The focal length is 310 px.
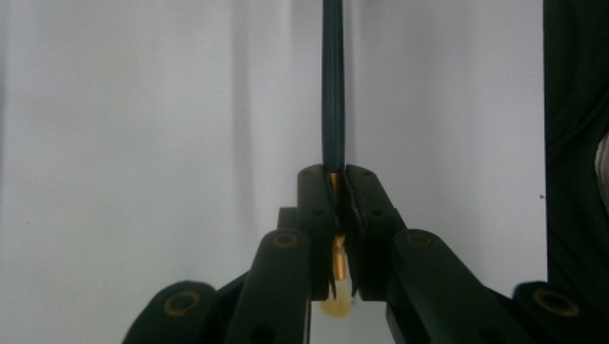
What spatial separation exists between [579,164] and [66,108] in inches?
14.58

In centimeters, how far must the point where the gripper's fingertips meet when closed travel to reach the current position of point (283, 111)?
7.0

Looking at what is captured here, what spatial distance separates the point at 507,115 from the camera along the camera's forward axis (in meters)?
0.174

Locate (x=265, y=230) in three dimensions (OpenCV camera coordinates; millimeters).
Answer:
(-21, 30, 161)

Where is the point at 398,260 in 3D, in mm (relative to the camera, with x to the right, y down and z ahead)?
(21, 19, 68)

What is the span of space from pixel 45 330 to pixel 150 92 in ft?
0.418

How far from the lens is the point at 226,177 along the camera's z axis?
16.2cm

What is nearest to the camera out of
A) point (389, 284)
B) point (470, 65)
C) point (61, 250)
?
point (389, 284)

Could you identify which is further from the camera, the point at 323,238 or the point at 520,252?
the point at 520,252

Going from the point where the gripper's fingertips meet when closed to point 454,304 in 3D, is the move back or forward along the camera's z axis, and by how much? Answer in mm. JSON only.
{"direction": "back", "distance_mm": 60}

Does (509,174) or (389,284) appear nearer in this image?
(389,284)

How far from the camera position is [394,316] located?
0.072 meters

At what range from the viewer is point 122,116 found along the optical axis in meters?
0.161

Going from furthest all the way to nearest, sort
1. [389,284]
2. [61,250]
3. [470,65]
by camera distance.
[470,65], [61,250], [389,284]

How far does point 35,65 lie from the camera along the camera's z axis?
0.160m

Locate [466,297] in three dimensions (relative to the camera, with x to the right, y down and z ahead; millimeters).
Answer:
(29, 23, 55)

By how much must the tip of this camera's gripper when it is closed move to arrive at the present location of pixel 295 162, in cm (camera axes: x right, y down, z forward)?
(-1.5, -1.2, 5.1)

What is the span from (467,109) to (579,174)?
169 mm

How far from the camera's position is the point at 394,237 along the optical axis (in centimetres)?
7.3

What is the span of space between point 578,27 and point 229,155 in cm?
31.6

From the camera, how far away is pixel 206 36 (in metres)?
0.167

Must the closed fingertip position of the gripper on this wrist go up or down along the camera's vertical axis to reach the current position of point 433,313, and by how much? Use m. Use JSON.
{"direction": "down", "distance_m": 0.017}

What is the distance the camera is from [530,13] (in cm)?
18.0

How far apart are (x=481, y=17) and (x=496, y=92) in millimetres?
44

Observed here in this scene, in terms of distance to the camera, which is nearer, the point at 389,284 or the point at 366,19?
the point at 389,284

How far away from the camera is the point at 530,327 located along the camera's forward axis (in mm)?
54

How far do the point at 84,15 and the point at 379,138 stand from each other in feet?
0.560
